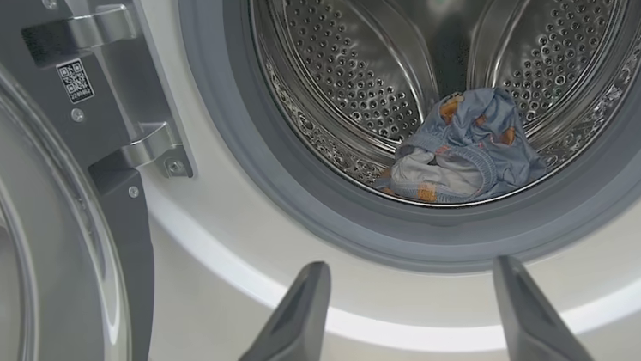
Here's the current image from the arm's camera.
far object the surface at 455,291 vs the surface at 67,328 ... the surface at 455,291
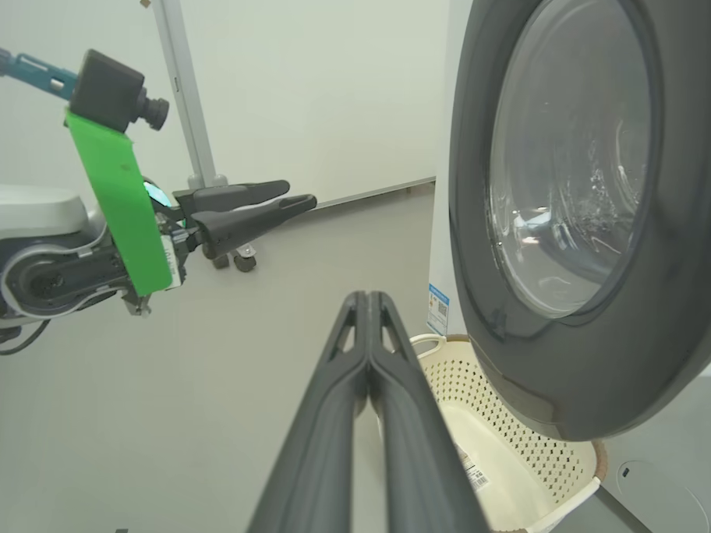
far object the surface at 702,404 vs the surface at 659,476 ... the surface at 659,476
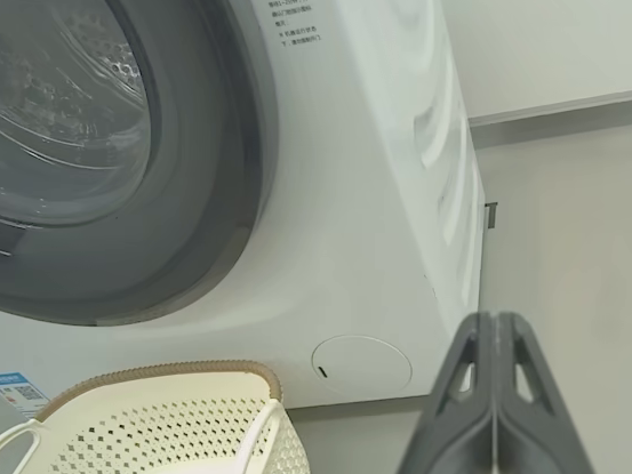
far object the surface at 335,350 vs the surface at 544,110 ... the surface at 544,110
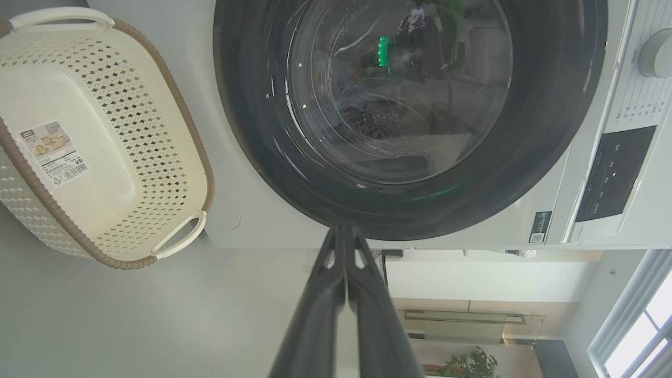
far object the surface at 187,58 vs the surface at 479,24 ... the surface at 187,58
